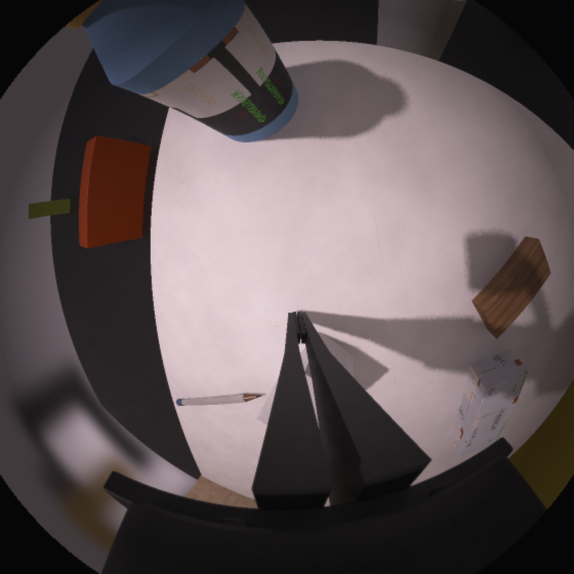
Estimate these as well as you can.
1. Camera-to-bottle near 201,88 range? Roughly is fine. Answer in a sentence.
The range from the camera to the bottle near 201,88 is 2 inches.
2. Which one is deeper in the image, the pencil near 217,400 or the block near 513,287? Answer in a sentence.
Out of the block near 513,287 and the pencil near 217,400, the one further from the camera is the pencil.
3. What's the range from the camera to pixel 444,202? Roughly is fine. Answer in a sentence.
Judging by eye, pixel 444,202 is 4 inches from the camera.
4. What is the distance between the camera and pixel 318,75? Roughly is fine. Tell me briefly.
Pixel 318,75 is at a depth of 4 inches.
